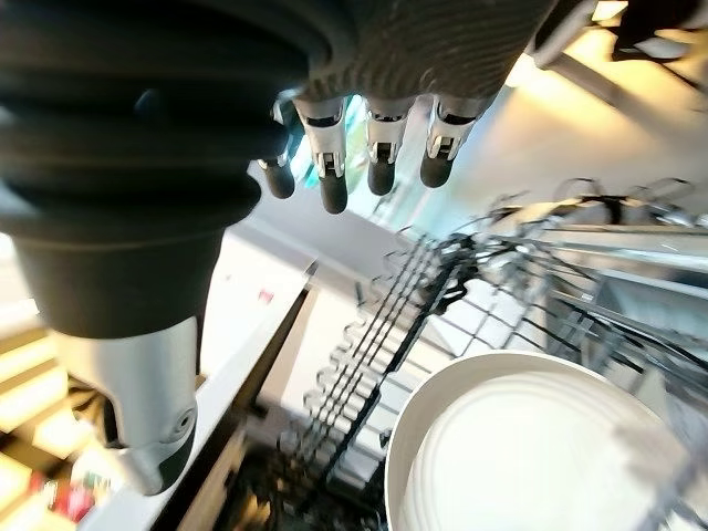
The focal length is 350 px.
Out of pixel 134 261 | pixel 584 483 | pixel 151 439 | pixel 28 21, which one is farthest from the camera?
pixel 584 483

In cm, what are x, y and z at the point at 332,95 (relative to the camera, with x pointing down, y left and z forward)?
(-4.8, 0.1, 9.1)

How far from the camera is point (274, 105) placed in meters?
0.063

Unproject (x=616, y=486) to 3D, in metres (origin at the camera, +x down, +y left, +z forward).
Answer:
(0.125, -0.171, 0.213)

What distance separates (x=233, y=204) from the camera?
0.216ft

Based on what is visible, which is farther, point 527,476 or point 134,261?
point 527,476

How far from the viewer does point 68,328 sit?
0.221 ft

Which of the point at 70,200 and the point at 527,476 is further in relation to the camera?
the point at 527,476

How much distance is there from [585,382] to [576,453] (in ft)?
0.153

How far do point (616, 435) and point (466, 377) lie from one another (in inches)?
3.75

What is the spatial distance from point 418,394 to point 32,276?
0.842ft

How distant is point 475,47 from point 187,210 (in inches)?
2.59

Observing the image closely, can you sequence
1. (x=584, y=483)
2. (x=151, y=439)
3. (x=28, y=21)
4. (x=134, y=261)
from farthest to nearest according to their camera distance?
(x=584, y=483) > (x=151, y=439) > (x=134, y=261) > (x=28, y=21)

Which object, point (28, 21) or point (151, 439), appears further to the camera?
point (151, 439)

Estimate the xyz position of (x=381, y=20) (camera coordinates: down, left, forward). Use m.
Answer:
(-0.047, -0.008, 0.063)

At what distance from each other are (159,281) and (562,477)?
0.273 meters

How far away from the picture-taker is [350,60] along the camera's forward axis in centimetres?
7.1

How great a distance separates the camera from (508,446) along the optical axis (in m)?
0.246

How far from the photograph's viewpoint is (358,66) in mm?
75

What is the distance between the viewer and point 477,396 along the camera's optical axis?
0.267 meters

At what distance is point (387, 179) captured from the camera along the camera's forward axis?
6.96 inches

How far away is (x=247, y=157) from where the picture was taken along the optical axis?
0.208 feet

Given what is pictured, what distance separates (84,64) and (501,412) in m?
0.289
